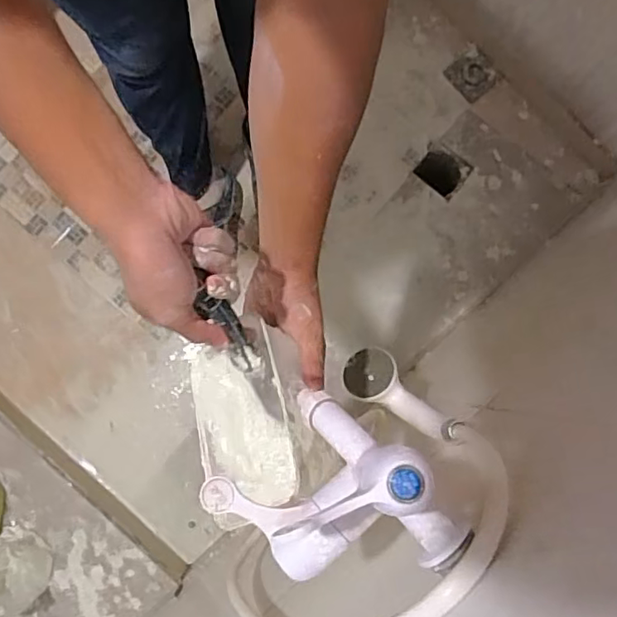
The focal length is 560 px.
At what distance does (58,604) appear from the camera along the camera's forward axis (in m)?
1.07

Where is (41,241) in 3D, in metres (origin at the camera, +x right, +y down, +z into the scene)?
(-0.593, -0.144, 1.236)

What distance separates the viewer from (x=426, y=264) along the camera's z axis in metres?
1.26

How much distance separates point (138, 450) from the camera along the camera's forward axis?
1.19 m

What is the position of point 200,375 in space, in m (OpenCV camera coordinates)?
(-0.106, 0.067, 0.545)

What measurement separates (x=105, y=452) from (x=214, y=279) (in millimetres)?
909

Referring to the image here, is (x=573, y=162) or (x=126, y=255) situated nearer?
(x=126, y=255)

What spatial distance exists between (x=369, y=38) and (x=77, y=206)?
0.23 meters

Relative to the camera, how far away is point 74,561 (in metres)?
1.08

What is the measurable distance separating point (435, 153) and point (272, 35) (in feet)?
3.13

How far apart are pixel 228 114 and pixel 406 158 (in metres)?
0.41

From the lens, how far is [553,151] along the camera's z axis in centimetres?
126.9

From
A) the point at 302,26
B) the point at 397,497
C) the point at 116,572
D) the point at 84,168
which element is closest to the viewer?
the point at 397,497

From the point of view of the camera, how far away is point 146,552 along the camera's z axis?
107.6 cm

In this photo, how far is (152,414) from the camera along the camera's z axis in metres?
1.21

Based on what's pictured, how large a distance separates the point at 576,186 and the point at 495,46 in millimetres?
367

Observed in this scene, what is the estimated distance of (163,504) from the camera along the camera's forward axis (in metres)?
1.16

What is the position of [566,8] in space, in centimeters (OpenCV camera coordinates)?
(46.5, -53.9, 105.1)

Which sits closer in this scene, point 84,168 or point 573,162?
point 84,168

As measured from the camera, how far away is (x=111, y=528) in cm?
108.8

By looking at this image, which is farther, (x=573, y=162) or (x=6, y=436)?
(x=573, y=162)

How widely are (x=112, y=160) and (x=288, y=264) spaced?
0.654 ft

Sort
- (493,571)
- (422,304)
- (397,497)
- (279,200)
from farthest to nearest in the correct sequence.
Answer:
(422,304)
(279,200)
(493,571)
(397,497)
